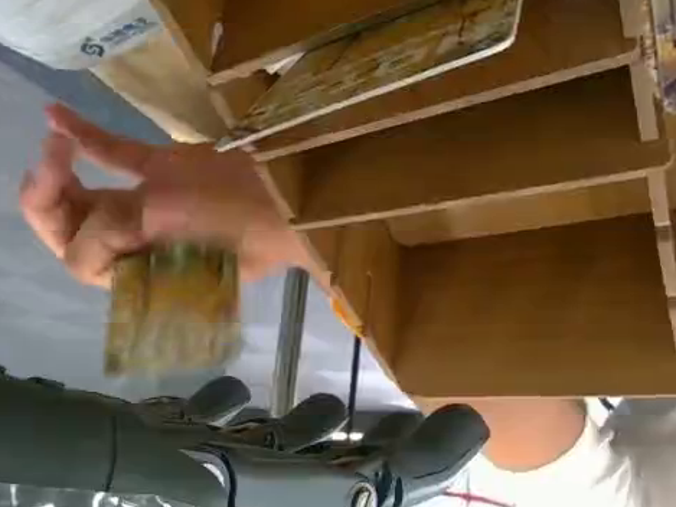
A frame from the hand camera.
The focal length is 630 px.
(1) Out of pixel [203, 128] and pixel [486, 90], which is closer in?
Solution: Pixel [486, 90] is nearer.
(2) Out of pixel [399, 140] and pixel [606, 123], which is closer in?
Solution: Pixel [606, 123] is nearer.
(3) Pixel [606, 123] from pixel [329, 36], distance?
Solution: About 6.0 cm.
